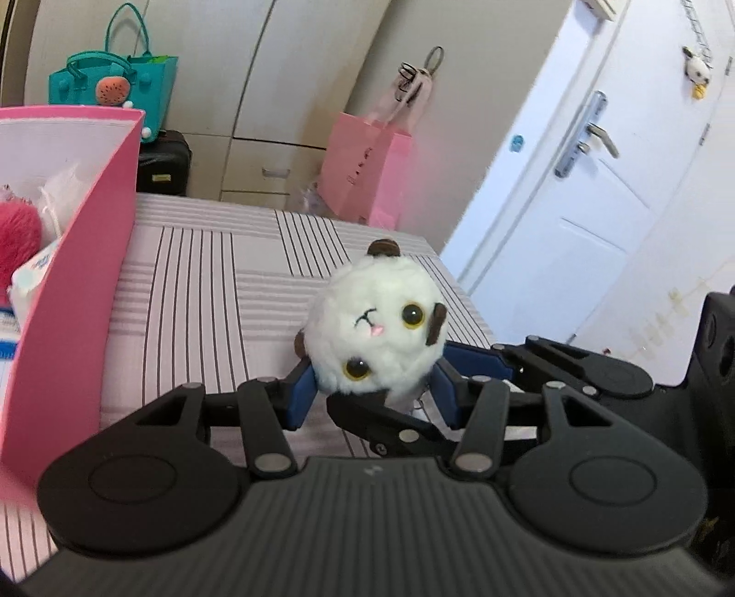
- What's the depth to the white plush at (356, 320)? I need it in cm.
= 13.9
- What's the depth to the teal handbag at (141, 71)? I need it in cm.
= 51.7
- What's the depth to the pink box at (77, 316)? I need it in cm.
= 11.2
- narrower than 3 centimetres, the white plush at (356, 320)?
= No
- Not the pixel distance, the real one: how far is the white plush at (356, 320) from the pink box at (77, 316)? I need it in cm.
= 12.9
